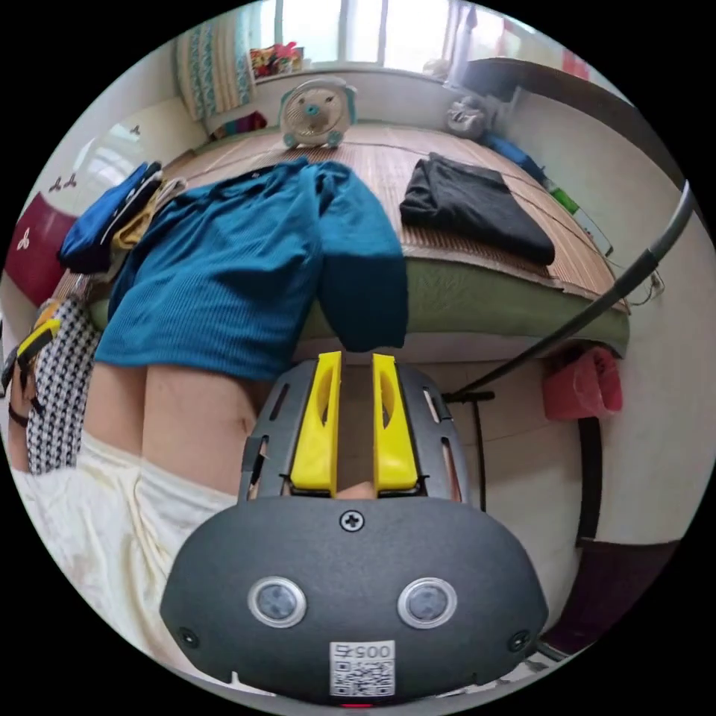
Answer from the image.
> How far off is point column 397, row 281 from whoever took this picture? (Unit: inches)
11.3 in
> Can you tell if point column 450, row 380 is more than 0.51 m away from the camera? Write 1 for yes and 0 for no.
1
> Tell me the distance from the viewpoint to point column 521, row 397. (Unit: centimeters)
67.4 cm
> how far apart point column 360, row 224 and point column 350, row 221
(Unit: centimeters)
1.8 cm
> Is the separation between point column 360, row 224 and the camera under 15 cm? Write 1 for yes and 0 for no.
0
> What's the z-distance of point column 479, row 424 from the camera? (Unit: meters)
0.633 m
